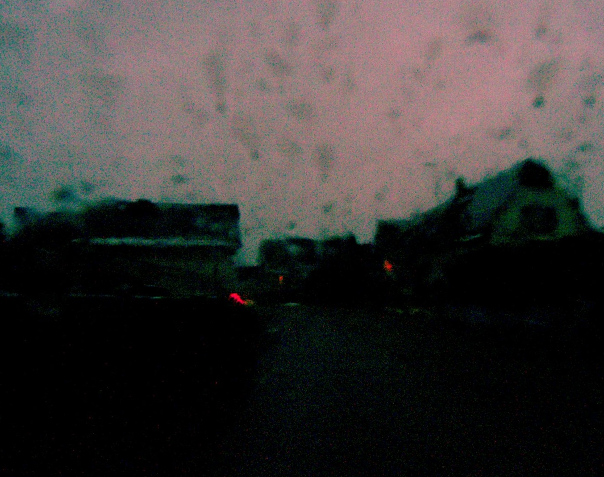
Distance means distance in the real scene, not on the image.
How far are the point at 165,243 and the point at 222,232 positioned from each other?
4.32 meters

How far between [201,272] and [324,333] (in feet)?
61.0

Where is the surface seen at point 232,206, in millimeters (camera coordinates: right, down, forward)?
(-6023, -2694, 39250)

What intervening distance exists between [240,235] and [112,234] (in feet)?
29.6

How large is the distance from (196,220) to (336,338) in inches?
935

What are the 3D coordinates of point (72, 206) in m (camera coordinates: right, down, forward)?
(-17.77, -2.17, 36.30)

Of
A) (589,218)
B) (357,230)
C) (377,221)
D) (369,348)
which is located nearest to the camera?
(369,348)

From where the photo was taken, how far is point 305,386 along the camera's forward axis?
7547 mm

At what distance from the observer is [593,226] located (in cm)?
2016

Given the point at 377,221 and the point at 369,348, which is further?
the point at 377,221

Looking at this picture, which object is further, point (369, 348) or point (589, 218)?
point (589, 218)

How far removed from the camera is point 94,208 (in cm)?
3643

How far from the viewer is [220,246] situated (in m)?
33.3

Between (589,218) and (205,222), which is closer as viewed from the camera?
(589,218)

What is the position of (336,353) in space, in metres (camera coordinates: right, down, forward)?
(0.99, 3.31, 11.36)

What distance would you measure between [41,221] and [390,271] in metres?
36.7

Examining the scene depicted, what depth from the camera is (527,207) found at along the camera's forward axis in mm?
20414

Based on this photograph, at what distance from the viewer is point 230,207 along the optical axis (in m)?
38.9

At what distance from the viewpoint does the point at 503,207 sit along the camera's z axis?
2052 cm

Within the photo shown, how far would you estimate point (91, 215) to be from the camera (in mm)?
35394

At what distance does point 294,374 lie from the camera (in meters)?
8.68

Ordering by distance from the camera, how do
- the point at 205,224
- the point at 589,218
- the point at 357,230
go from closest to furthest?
1. the point at 589,218
2. the point at 205,224
3. the point at 357,230

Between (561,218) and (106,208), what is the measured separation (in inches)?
1366
